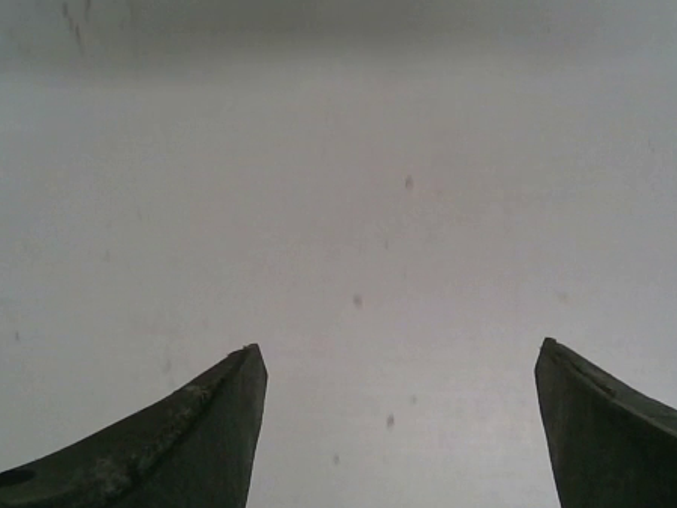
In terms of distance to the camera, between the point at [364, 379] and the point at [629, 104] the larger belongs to the point at [364, 379].
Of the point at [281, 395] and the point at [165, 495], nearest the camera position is the point at [165, 495].
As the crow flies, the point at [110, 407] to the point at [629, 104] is 9.8 inches.
